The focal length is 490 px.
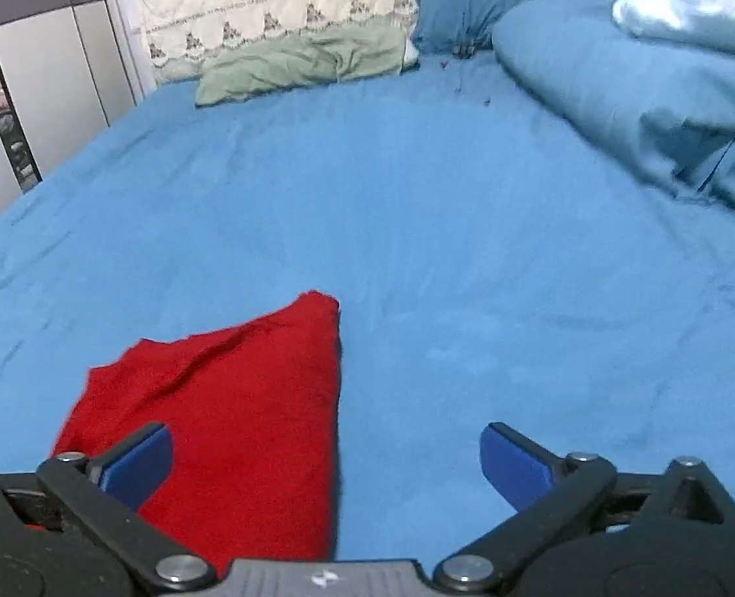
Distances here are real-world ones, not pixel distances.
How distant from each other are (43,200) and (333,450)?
0.969 metres

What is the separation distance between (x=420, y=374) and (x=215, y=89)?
4.339 ft

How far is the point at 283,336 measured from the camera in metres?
0.411

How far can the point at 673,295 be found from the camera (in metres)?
0.446

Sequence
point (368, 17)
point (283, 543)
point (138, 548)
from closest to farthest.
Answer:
point (138, 548) < point (283, 543) < point (368, 17)

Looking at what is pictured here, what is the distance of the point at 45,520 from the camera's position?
0.071 metres

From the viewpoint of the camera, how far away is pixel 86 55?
1.425m

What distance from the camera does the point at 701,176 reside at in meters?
0.543

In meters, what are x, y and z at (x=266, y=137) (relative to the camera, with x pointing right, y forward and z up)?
(-0.221, 1.039, 0.365)

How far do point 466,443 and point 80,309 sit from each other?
503mm

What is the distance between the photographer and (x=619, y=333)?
16.38 inches

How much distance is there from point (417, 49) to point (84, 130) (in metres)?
1.169

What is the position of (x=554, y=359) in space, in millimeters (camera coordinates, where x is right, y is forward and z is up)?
(164, 401, -51)

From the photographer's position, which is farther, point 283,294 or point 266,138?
point 266,138

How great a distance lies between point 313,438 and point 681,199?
0.580 m

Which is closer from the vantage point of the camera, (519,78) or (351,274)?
(351,274)

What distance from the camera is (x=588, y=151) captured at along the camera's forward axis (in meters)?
0.748

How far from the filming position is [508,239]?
0.577m

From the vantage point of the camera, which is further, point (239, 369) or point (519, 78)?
point (519, 78)

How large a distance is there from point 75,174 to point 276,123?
0.526 meters

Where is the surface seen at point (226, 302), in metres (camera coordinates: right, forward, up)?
(-0.157, 0.529, -0.004)

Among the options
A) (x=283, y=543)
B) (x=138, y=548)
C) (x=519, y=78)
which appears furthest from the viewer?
(x=519, y=78)

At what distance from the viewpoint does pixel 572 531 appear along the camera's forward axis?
0.230ft
